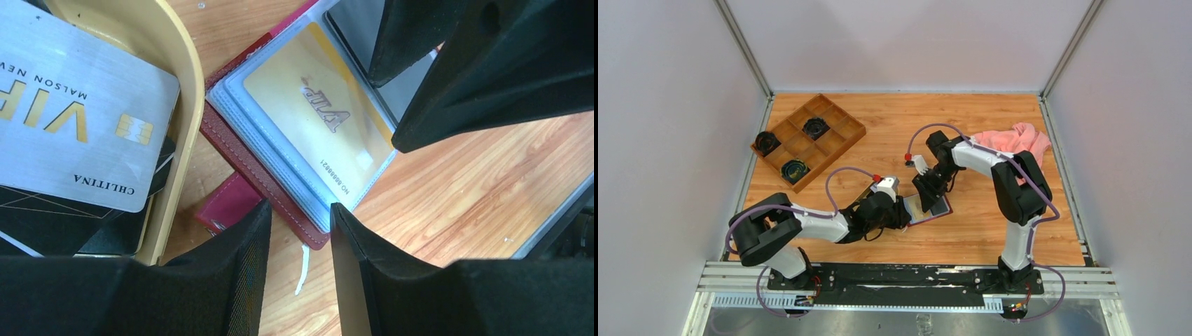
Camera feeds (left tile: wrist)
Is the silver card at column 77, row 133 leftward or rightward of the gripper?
left
